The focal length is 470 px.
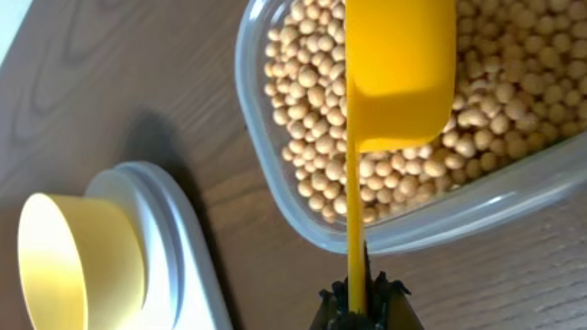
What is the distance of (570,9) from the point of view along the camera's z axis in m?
0.14

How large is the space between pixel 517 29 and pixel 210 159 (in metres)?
0.24

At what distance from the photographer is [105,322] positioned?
1.036 ft

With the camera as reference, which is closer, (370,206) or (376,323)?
(376,323)

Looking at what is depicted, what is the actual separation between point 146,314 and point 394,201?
0.805 ft

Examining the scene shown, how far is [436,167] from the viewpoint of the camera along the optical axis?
157mm

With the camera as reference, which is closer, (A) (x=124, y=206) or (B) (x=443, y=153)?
(B) (x=443, y=153)

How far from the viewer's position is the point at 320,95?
0.18 meters

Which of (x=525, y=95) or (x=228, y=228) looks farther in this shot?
(x=228, y=228)

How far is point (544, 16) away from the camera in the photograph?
5.68 inches

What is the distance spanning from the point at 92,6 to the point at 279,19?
1.092ft

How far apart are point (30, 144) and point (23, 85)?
71 millimetres

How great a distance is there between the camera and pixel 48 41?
0.54m

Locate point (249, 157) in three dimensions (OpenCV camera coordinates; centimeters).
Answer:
(-2.8, -0.5, 31.5)

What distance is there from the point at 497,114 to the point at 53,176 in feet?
1.70

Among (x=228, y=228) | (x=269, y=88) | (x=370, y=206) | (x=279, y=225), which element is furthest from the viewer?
(x=228, y=228)

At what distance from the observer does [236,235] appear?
1.085ft

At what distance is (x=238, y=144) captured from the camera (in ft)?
1.06

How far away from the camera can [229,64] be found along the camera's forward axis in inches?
12.70

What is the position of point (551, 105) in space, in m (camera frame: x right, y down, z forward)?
(0.084, -0.019, 0.142)

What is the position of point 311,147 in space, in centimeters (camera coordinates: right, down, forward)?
(0.8, -0.7, 18.5)

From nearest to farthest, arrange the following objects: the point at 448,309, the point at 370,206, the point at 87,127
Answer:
the point at 370,206, the point at 448,309, the point at 87,127

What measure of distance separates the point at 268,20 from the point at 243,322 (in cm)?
22.0
